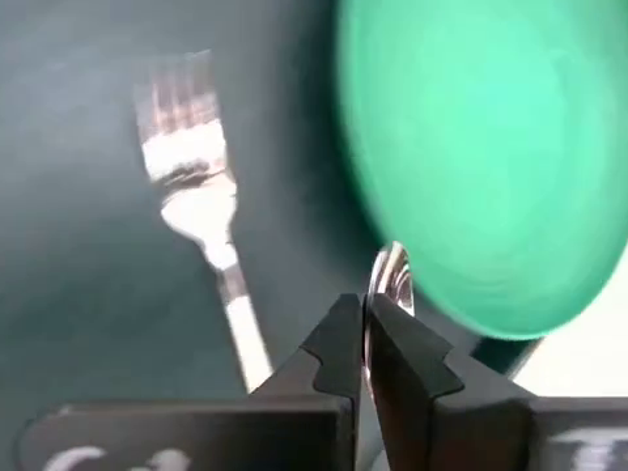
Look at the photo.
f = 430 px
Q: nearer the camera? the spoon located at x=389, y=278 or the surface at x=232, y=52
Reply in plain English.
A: That would be the spoon located at x=389, y=278.
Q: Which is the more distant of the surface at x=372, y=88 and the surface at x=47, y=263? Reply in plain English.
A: That would be the surface at x=372, y=88.
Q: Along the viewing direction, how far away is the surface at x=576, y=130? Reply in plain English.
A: Maybe 285 millimeters.
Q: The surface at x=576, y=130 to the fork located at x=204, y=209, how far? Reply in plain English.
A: The distance is about 256 millimeters.
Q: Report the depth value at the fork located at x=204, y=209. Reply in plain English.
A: 181 millimeters.
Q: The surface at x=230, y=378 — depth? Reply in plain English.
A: 191 millimeters, roughly.
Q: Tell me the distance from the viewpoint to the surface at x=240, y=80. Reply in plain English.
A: The depth is 186 millimeters.
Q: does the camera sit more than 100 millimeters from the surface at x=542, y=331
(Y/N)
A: Y
